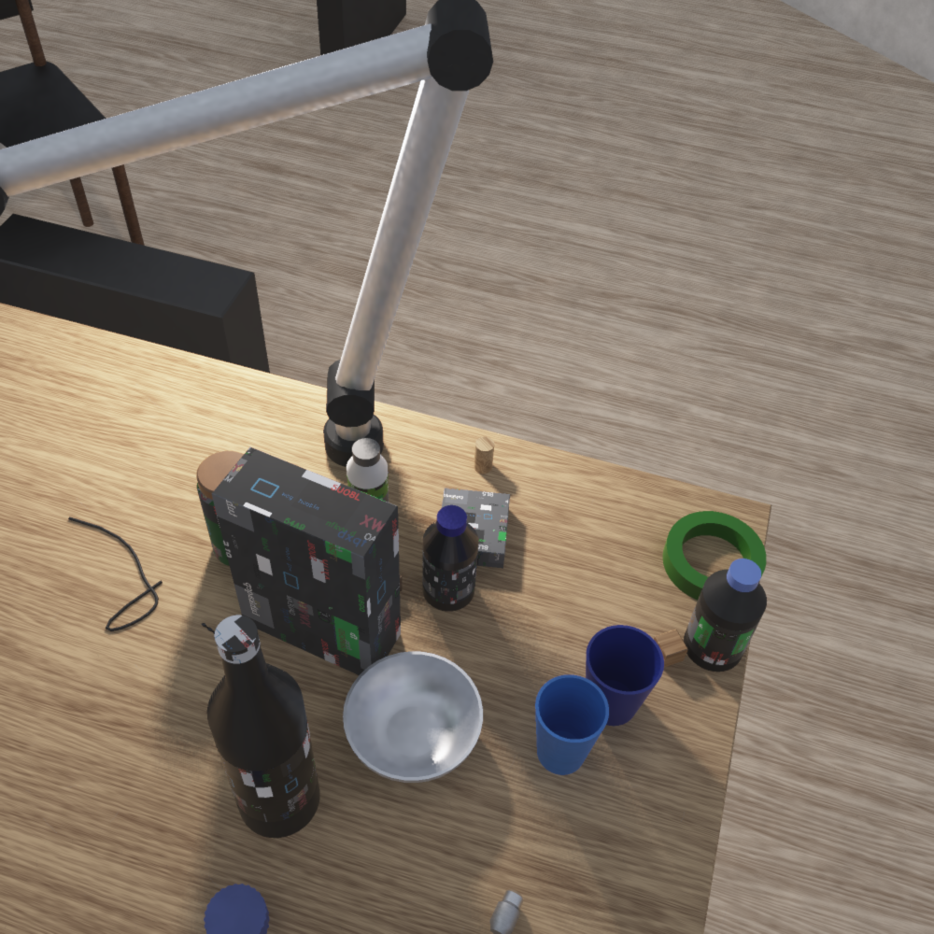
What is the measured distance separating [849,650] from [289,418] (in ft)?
4.235

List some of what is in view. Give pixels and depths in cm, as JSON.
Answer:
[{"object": "plug", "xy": [506, 912], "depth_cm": 88.3}, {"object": "bottle", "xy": [368, 469], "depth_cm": 110.9}]

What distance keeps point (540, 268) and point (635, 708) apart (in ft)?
6.187

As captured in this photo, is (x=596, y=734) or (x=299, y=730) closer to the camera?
(x=299, y=730)

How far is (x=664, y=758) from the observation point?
3.286ft

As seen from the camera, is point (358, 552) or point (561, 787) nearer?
point (358, 552)

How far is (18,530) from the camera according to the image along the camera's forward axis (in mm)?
1144

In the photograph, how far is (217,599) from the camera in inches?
43.22

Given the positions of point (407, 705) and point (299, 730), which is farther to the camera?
point (407, 705)

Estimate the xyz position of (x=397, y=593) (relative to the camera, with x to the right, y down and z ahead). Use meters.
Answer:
(-0.069, 0.125, 1.010)

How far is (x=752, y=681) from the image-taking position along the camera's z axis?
1.957 metres

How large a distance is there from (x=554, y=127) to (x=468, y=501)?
2278 mm

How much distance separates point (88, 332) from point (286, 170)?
1740mm

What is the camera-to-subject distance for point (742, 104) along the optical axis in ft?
10.742

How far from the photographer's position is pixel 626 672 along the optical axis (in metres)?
1.035

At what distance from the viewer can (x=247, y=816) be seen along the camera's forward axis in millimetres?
914

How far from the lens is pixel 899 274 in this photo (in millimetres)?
2758

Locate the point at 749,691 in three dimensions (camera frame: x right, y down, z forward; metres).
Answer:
(0.536, 0.426, 1.943)
